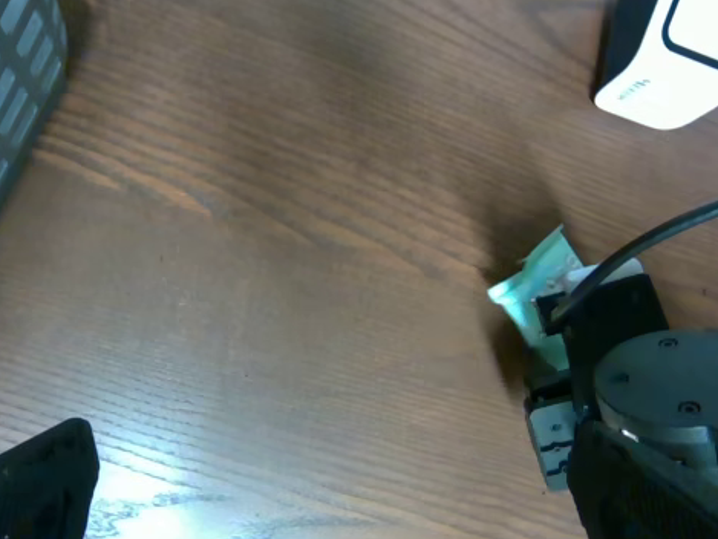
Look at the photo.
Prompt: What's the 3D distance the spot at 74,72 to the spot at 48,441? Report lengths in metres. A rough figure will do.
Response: About 0.33m.

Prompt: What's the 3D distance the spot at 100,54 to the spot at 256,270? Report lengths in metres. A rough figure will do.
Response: About 0.18m.

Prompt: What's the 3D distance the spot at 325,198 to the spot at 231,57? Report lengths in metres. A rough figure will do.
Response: About 0.12m.

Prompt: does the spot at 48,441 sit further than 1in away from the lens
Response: Yep.

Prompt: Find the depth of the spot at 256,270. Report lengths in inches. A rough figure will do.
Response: About 14in.

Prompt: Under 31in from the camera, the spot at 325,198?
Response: Yep.

